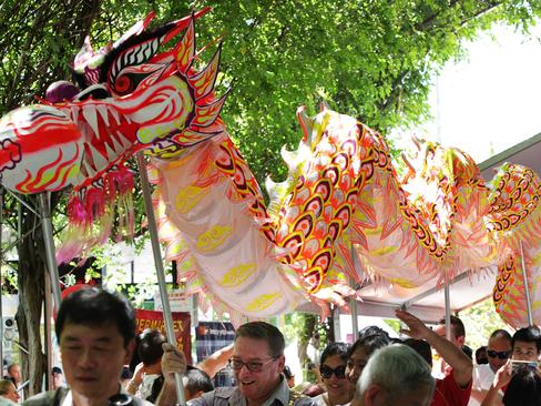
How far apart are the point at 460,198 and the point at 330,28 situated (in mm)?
2297

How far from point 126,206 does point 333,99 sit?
8216 millimetres

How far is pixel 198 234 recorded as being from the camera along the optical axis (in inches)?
222

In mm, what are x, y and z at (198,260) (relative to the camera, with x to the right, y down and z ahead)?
(-375, 300, 5750)

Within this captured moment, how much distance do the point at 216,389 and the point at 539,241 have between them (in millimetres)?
5644

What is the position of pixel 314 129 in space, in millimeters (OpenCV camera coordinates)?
(262, -440, 6527)

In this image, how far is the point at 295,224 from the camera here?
237 inches

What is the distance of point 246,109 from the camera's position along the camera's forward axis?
9.85m

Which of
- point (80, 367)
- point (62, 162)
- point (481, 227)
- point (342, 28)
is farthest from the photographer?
point (342, 28)

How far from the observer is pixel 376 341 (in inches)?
180

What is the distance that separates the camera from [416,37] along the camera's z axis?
1139cm

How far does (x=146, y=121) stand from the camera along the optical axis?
4.66 m

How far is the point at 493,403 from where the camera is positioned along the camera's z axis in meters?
5.63

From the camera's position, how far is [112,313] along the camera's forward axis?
2.82 meters

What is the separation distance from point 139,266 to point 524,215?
9.30 m

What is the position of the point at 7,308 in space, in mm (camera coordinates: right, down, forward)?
(-5270, 2120, 22037)

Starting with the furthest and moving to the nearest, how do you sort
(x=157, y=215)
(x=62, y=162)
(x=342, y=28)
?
1. (x=342, y=28)
2. (x=157, y=215)
3. (x=62, y=162)

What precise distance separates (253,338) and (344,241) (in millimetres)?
2148

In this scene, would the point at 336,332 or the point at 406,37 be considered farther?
the point at 406,37

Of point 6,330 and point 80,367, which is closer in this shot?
point 80,367

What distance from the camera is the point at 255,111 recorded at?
9.80 meters

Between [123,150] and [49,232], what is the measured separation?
2.32 ft

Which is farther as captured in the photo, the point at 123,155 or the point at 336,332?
the point at 336,332
